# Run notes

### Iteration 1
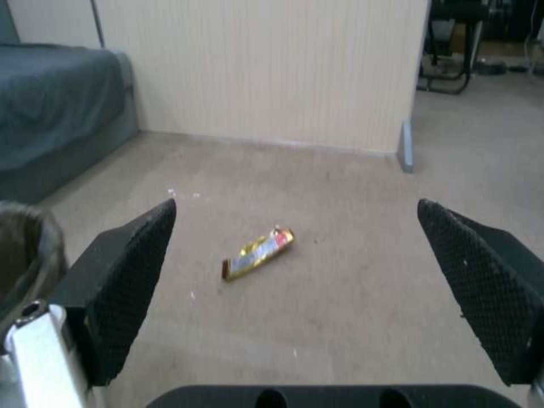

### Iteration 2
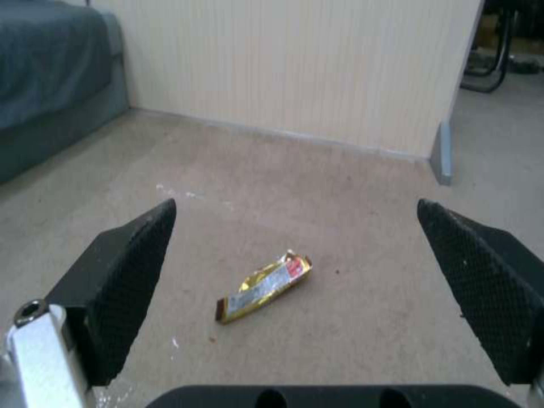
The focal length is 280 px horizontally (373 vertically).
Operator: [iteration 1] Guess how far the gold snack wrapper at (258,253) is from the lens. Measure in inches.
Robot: Approximately 26.6 inches
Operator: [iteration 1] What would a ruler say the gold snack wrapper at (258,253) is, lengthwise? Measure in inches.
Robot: Approximately 7.8 inches
